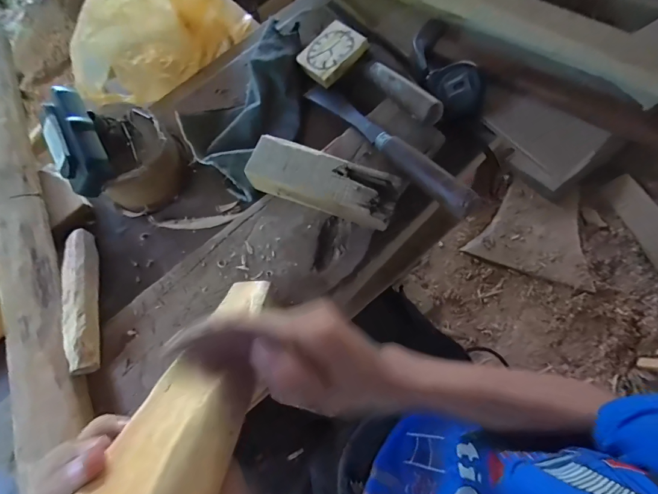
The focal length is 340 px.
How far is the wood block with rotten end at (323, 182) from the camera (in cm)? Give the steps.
Endpoints: (248, 158), (394, 206)
Physical size ≈ 16.3 cm
Apparent size = √((394 − 248)² + (206 − 158)²) = 154 px
Distance = focal length × physical size ÷ apparent size = 340 × 16.3 ÷ 154 = 36.0 cm
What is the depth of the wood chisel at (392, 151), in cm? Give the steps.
Endpoints: (316, 85), (473, 210)
Physical size ≈ 22.7 cm
Apparent size = √((473 − 316)² + (210 − 85)²) = 201 px
Distance = focal length × physical size ÷ apparent size = 340 × 22.7 ÷ 201 = 38.4 cm
